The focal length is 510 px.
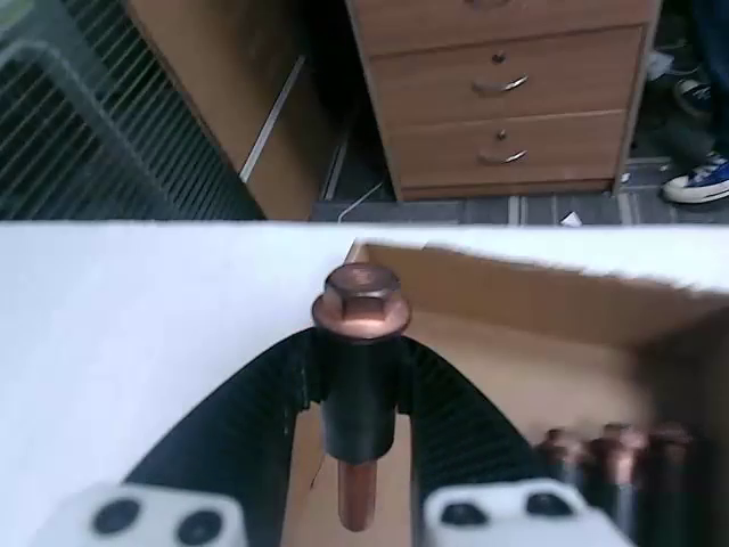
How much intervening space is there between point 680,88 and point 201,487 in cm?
161.5

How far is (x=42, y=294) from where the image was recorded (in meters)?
0.34

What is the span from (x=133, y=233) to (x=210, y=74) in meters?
0.80

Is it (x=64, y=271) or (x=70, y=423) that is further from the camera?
(x=64, y=271)

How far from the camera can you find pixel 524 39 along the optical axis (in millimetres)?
923

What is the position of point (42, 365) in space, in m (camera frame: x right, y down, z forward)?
(-0.194, 0.053, 0.301)

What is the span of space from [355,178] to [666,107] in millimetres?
845

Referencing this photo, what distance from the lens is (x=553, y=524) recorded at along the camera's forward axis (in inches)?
2.87

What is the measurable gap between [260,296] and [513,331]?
0.14 meters

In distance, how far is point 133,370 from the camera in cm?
28.3

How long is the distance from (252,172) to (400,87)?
392 millimetres

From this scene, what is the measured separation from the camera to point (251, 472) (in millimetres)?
85

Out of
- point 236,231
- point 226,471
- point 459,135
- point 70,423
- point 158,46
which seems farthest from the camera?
point 459,135

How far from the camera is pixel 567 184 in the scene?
3.881 feet

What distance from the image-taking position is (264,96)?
1.24 meters

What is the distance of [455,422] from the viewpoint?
0.10 meters

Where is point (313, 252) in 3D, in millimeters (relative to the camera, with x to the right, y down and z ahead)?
(-37, -13, 310)

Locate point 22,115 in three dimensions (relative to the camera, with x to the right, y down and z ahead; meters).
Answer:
(-0.552, -0.248, 0.804)

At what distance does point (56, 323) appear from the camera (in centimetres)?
32.1

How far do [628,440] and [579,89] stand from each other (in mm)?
946

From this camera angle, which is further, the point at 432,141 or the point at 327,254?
the point at 432,141

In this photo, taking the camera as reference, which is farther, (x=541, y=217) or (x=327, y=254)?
(x=541, y=217)

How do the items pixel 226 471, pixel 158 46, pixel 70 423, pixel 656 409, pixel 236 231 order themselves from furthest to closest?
pixel 158 46 > pixel 236 231 > pixel 70 423 > pixel 656 409 > pixel 226 471
